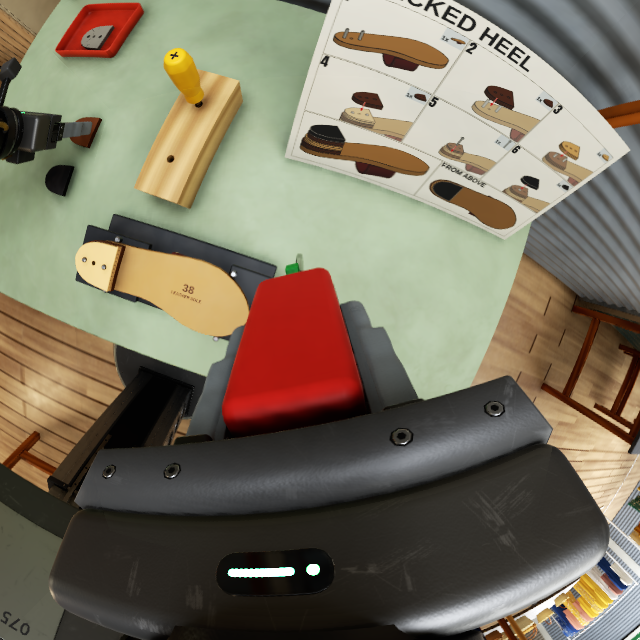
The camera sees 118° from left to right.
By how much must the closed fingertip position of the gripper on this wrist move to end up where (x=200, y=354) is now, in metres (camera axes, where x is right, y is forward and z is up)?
(-0.183, 0.322, -0.050)

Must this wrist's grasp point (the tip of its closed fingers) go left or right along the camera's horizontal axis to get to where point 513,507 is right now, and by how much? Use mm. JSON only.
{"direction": "right", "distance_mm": 40}

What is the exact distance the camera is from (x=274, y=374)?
0.295ft

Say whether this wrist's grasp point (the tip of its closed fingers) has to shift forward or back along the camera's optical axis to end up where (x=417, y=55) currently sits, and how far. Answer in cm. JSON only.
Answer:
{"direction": "forward", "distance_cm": 8.2}

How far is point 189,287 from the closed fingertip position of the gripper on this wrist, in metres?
0.255

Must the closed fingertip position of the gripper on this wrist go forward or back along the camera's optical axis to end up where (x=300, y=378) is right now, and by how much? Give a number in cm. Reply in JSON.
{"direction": "back", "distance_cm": 6.7}

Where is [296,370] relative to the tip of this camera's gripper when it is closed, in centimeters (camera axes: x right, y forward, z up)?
(0.3, -6.3, -0.9)

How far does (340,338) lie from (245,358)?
32 mm

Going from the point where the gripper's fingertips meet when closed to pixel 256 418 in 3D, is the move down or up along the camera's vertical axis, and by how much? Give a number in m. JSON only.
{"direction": "down", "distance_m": 0.022}

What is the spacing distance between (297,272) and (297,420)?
10.3 centimetres

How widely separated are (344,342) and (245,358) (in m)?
0.033

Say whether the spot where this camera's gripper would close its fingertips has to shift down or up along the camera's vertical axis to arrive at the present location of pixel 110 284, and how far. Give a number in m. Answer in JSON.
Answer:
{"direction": "up", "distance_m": 0.049}

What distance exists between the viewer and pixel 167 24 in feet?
1.058

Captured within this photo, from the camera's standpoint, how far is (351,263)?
478 millimetres

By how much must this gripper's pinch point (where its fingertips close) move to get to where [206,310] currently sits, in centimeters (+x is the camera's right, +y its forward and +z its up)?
(-12.9, 21.2, 1.7)

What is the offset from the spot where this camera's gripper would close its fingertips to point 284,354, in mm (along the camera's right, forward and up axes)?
(-2, -54, -6)

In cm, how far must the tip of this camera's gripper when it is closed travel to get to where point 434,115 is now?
33.3

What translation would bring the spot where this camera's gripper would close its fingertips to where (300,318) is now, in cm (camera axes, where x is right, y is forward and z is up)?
(0.2, -3.4, 0.6)

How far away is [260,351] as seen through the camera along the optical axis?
4.06 inches

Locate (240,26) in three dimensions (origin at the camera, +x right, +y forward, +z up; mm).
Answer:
(-135, 349, 498)
